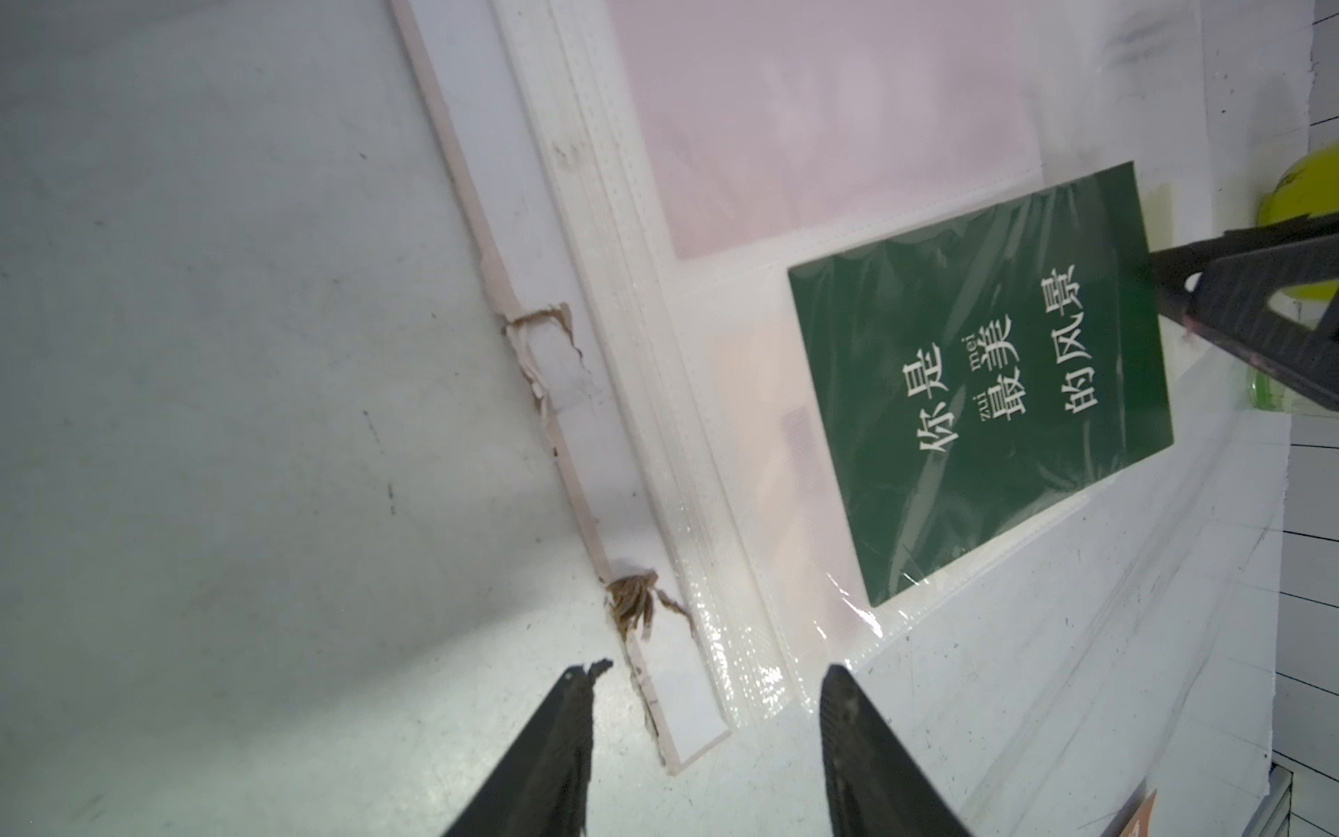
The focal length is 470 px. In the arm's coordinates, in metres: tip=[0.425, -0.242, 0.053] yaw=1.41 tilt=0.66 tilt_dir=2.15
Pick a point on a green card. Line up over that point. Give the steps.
Green card: at (983, 344)
Where the gripper would land: (635, 624)
Gap right in the image ~ 0.114 m
Gap up in the image ~ 0.070 m
Image right, in the arm's axes = (cos(yaw), sin(yaw)) = (cos(1.41), sin(1.41)) = (0.160, 0.987)
Image up, in the arm's axes = (-sin(yaw), cos(yaw)) = (-0.987, 0.160)
Move = gap right * image right + gap up * image up = 0.114 * (0.160, 0.987) + 0.070 * (-0.987, 0.160) = (-0.051, 0.124) m
Goal = tip + move = (0.425, -0.242) + (-0.051, 0.124) = (0.374, -0.118) m
Length of the move = sqrt((-0.051)**2 + 0.124**2) = 0.134 m
Lined up to begin with (within 0.02 m)? 0.134 >= 0.02, so no
